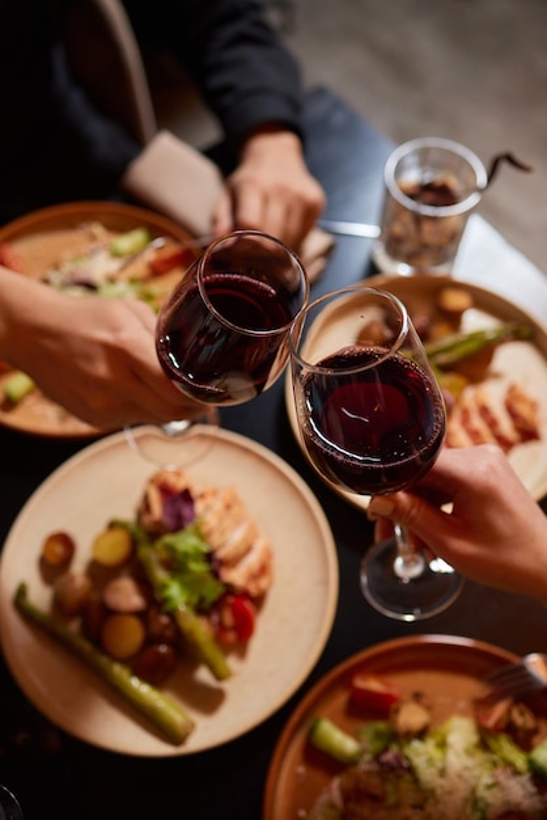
Depth of the wine glass located at 372,428 from the viewer in cm? 74.9 cm.
From the viewpoint of this shot, is the napkin under 140 cm away? Yes or no? Yes.
Could you estimate how far the asparagus spear located at 113,672 is from the camera in cm? 88.3 cm.
distance camera the cherry tomato located at 236,618
(Unit: cm) 90.3 cm.
If you stretched a string from the cherry tomato located at 236,618 straight to the wine glass located at 372,428, how long would it be in cm? 21.9 cm.
